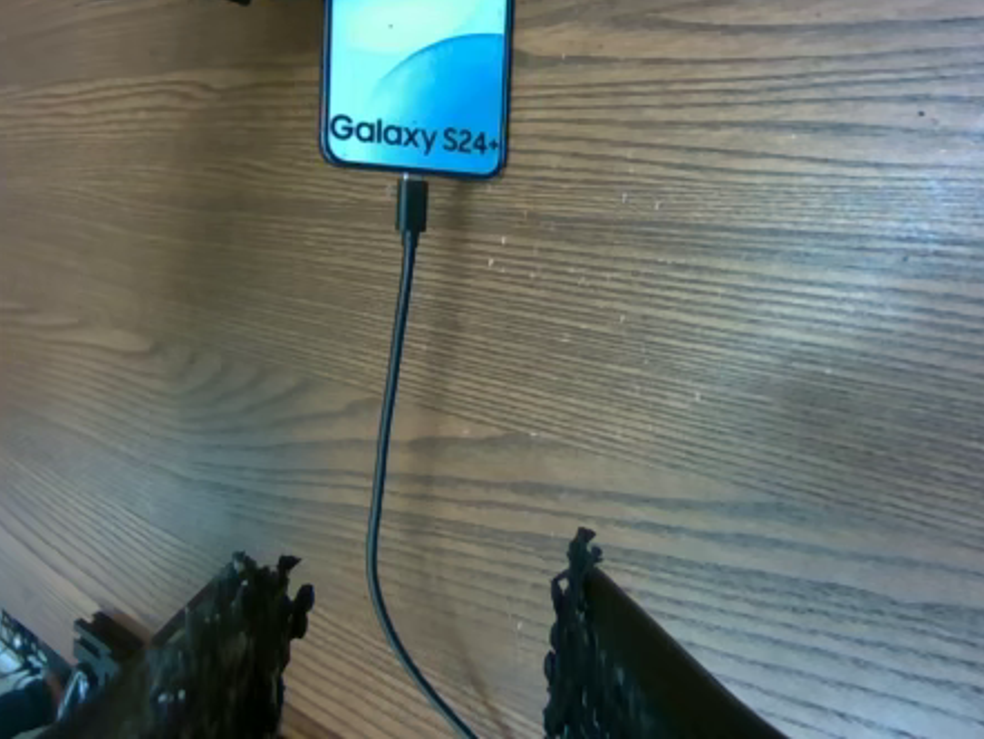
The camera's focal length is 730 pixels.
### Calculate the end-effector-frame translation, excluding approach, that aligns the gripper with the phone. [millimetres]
6 mm left; 65 mm up

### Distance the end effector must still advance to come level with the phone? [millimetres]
around 246 mm

